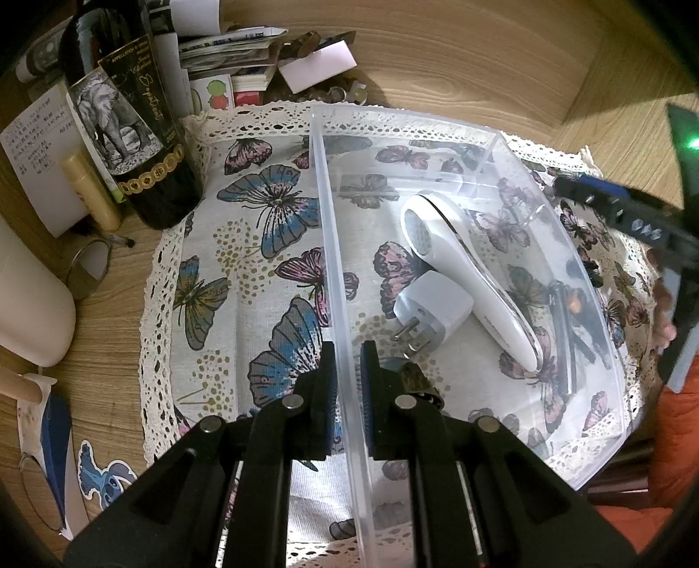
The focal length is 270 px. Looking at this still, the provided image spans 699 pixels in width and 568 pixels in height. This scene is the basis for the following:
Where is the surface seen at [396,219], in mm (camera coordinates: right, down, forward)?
(38, -50, 211)

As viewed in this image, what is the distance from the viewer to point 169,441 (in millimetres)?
116

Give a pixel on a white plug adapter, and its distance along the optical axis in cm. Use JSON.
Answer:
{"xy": [430, 308], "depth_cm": 13.7}

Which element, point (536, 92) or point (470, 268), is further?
point (536, 92)

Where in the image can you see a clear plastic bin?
[337, 245]

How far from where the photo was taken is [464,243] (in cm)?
15.9

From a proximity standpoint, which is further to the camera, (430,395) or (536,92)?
(536,92)

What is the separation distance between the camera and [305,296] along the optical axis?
170 mm

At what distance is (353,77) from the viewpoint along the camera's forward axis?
0.272m

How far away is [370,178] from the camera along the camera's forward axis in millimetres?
221

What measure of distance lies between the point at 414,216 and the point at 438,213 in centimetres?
1.7

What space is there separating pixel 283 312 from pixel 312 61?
0.234 meters

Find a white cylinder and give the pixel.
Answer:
[31, 306]

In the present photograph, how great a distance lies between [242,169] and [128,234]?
0.131 m

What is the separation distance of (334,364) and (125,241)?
23.3 cm

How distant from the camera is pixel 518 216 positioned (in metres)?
0.181

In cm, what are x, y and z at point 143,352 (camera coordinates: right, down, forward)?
(-14.3, 4.9, 14.1)

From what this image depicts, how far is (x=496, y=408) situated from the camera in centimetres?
14.8

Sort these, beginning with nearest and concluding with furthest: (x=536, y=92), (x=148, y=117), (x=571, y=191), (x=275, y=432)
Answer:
(x=275, y=432)
(x=148, y=117)
(x=571, y=191)
(x=536, y=92)

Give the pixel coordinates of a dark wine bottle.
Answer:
(127, 118)

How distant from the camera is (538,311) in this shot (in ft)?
0.613
